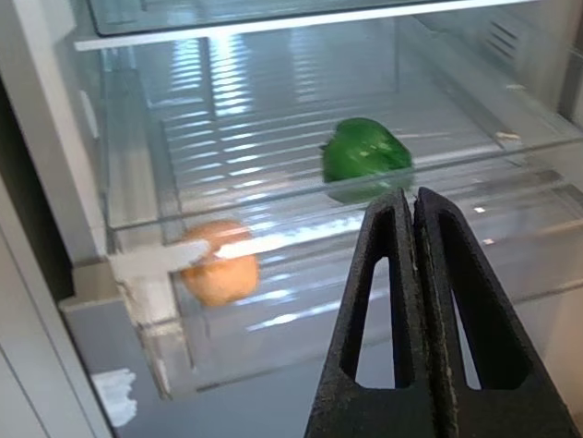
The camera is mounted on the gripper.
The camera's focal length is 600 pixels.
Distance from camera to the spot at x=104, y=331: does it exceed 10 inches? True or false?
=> True
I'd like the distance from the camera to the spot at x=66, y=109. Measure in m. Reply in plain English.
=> The depth of the spot at x=66, y=109 is 0.558 meters.
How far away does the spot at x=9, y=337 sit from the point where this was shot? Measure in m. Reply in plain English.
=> The spot at x=9, y=337 lies at roughly 0.715 meters from the camera.
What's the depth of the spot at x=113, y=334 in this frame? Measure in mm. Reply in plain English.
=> Looking through the camera, the spot at x=113, y=334 is about 632 millimeters away.
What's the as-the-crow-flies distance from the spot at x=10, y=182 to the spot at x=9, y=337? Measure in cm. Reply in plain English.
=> Between the spot at x=10, y=182 and the spot at x=9, y=337, the distance is 19.8 centimeters.
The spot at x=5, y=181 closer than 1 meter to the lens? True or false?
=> True
